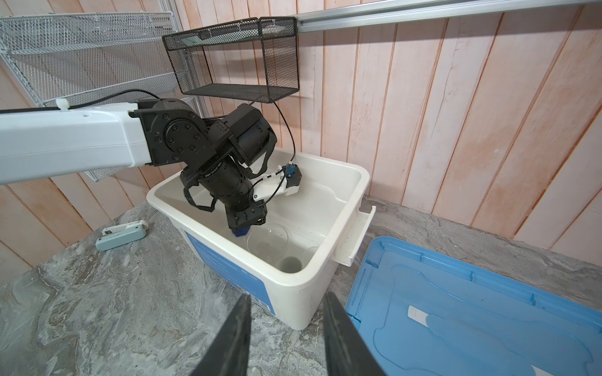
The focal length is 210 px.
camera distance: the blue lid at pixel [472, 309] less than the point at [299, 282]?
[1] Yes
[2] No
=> 2
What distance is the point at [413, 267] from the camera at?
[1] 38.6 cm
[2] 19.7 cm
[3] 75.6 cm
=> 1
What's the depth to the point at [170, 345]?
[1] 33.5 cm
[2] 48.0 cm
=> 1
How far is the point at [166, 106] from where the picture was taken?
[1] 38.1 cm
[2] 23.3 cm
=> 2
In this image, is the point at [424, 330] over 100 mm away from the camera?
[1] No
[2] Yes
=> 2
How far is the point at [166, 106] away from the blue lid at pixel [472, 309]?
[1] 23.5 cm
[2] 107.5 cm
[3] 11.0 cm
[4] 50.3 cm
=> 4
